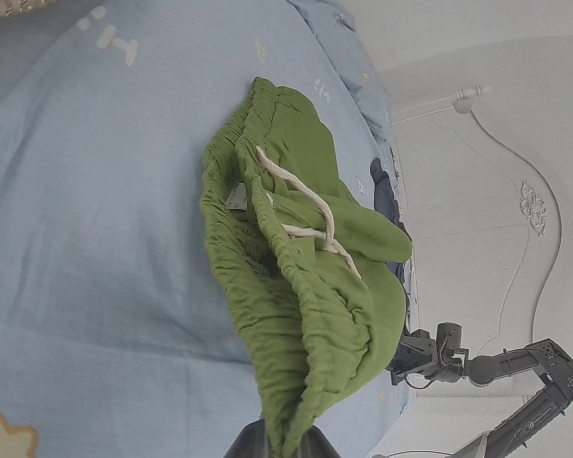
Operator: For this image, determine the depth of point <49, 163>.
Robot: I'd estimate 10.6 cm.
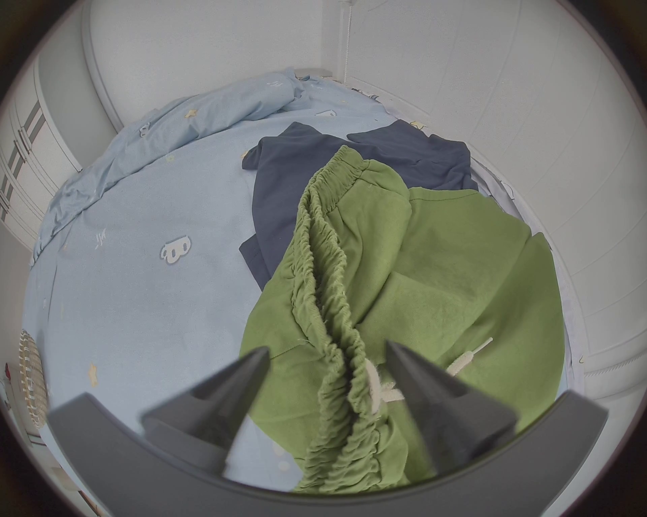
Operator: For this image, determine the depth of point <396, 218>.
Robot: I'd estimate 14.2 cm.
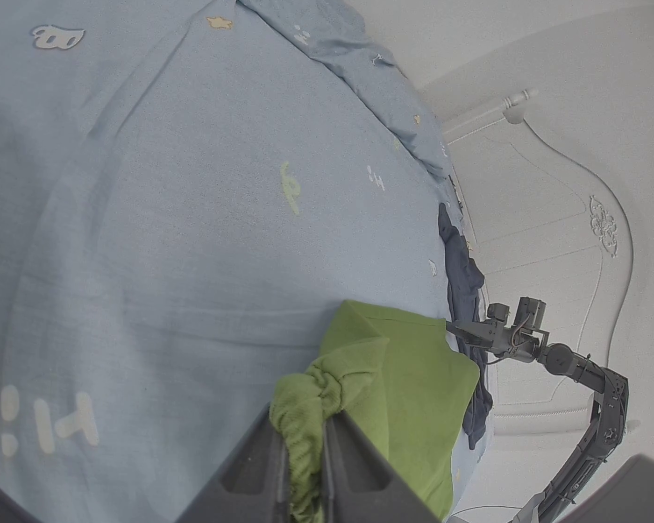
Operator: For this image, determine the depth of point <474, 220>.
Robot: I'd estimate 95.7 cm.
